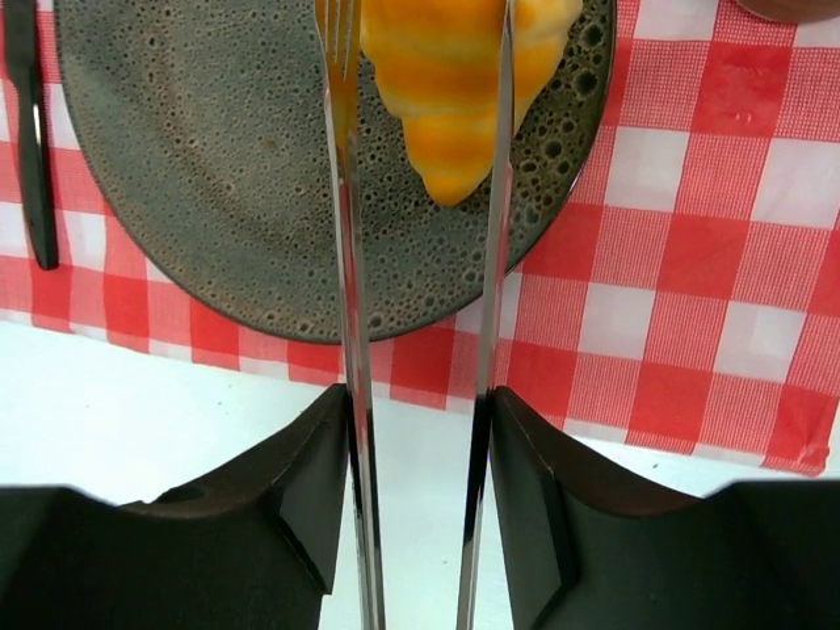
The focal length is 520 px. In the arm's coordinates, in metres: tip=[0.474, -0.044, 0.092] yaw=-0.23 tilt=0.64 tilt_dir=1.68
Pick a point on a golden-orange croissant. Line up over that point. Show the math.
Golden-orange croissant: pixel (453, 79)
Where the gripper would land: (472, 315)
Gap right in the picture ≈ 0.001 m
Gap up in the picture ≈ 0.092 m
Picture right, in the arm's axes = (cos(yaw), sin(yaw)) = (cos(-0.23), sin(-0.23)) = (0.974, -0.228)
Picture up, in the arm's axes = (-sin(yaw), cos(yaw)) = (0.228, 0.974)
Move = gap right · picture right + gap up · picture up = 0.001 · (0.974, -0.228) + 0.092 · (0.228, 0.974) = (0.022, 0.089) m
Target = tip + move = (0.474, -0.044) + (0.022, 0.089) = (0.496, 0.045) m
Distance to move = √(0.022² + 0.089²) = 0.092 m
Lined up already (within 0.02 m)? 0.092 ≥ 0.02, so no
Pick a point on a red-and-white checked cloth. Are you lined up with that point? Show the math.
Red-and-white checked cloth: pixel (683, 328)
Where the gripper would land: (472, 315)
Gap right in the picture ≈ 0.091 m
Gap up in the picture ≈ 0.000 m
Picture right, in the arm's axes = (cos(yaw), sin(yaw)) = (cos(-0.23), sin(-0.23)) = (0.974, -0.228)
Picture up, in the arm's axes = (-sin(yaw), cos(yaw)) = (0.228, 0.974)
Move = gap right · picture right + gap up · picture up = 0.091 · (0.974, -0.228) + 0.000 · (0.228, 0.974) = (0.089, -0.021) m
Target = tip + move = (0.474, -0.044) + (0.089, -0.021) = (0.563, -0.065) m
Distance to move = √(0.089² + (-0.021)²) = 0.091 m
Lined up (within 0.02 m)? 0.091 ≥ 0.02, so no
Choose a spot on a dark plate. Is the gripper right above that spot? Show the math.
Dark plate: pixel (198, 158)
Where the gripper would land: (472, 315)
Gap right in the picture ≈ -0.132 m
Gap up in the picture ≈ 0.073 m
Picture right, in the arm's axes = (cos(yaw), sin(yaw)) = (cos(-0.23), sin(-0.23)) = (0.974, -0.228)
Picture up, in the arm's axes = (-sin(yaw), cos(yaw)) = (0.228, 0.974)
Move = gap right · picture right + gap up · picture up = -0.132 · (0.974, -0.228) + 0.073 · (0.228, 0.974) = (-0.112, 0.101) m
Target = tip + move = (0.474, -0.044) + (-0.112, 0.101) = (0.362, 0.057) m
Distance to move = √((-0.112)² + 0.101²) = 0.151 m
Lined up (within 0.02 m)? 0.151 ≥ 0.02, so no
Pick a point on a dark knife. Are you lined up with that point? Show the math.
Dark knife: pixel (29, 131)
Where the gripper would land: (472, 315)
Gap right in the picture ≈ -0.236 m
Gap up in the picture ≈ 0.088 m
Picture right, in the arm's axes = (cos(yaw), sin(yaw)) = (cos(-0.23), sin(-0.23)) = (0.974, -0.228)
Picture up, in the arm's axes = (-sin(yaw), cos(yaw)) = (0.228, 0.974)
Move = gap right · picture right + gap up · picture up = -0.236 · (0.974, -0.228) + 0.088 · (0.228, 0.974) = (-0.210, 0.140) m
Target = tip + move = (0.474, -0.044) + (-0.210, 0.140) = (0.264, 0.096) m
Distance to move = √((-0.210)² + 0.140²) = 0.252 m
Lined up (within 0.02 m)? 0.252 ≥ 0.02, so no
